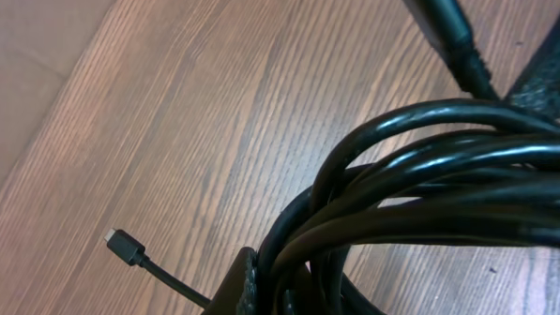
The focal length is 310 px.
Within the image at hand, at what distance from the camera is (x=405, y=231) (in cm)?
6.4

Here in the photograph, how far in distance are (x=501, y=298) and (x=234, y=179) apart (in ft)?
0.805

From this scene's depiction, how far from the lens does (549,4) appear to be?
282 millimetres

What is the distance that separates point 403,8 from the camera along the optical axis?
0.314 m

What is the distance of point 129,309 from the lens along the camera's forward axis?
11.86 inches

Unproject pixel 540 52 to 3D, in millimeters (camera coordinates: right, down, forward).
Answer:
(97, -39, 113)

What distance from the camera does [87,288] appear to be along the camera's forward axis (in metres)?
0.318

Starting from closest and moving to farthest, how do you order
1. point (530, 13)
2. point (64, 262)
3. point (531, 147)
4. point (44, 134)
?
point (531, 147) → point (530, 13) → point (64, 262) → point (44, 134)

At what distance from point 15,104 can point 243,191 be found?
310 millimetres

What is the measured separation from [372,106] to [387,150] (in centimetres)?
4.6

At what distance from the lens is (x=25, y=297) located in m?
0.332

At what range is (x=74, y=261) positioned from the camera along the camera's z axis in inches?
12.98

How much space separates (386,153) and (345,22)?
0.490 ft

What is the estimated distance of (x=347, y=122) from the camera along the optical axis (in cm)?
29.8

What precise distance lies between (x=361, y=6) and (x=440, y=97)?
13.1cm

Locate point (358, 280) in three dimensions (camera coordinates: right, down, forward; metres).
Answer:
(0.067, 0.106, 0.261)

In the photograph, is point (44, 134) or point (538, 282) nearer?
point (538, 282)

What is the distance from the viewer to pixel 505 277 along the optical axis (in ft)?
0.782

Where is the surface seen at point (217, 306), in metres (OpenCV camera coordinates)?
(-0.013, 0.030, 0.061)

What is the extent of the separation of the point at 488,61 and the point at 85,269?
1.496ft

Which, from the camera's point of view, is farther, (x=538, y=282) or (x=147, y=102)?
(x=147, y=102)

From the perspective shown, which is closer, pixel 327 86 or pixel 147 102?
pixel 327 86

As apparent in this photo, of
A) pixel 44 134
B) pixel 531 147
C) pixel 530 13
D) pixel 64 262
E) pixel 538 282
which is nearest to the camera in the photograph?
pixel 531 147
